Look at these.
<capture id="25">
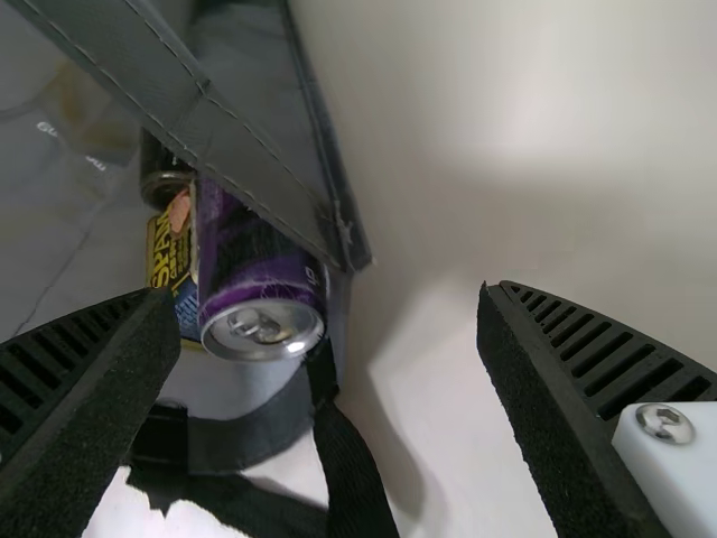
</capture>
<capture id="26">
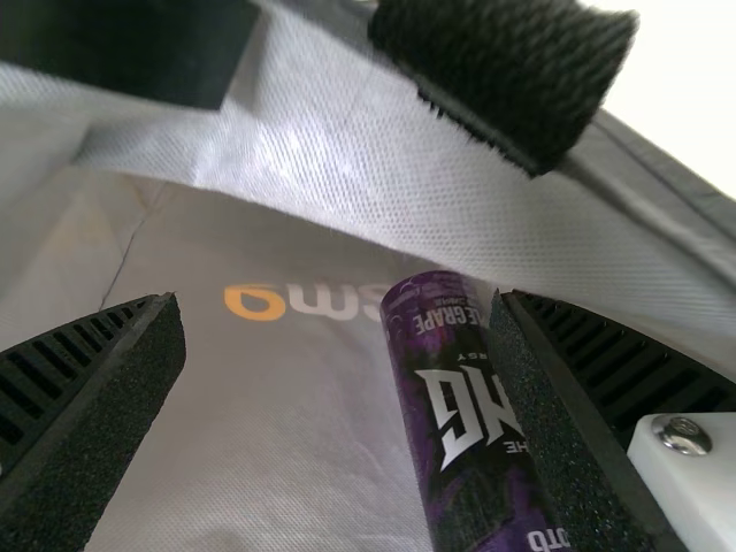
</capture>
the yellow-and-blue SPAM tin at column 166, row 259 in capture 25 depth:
25.3 centimetres
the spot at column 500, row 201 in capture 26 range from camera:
9.0 centimetres
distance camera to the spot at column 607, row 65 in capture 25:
15.3 centimetres
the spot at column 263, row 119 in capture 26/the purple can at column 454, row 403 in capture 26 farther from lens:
The purple can at column 454, row 403 in capture 26
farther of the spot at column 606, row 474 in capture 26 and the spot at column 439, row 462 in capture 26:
The spot at column 439, row 462 in capture 26
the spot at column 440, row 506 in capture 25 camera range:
15.2 centimetres
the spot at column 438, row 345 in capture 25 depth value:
17.0 centimetres
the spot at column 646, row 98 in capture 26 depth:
29.9 centimetres
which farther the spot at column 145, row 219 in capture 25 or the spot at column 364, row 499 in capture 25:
The spot at column 145, row 219 in capture 25
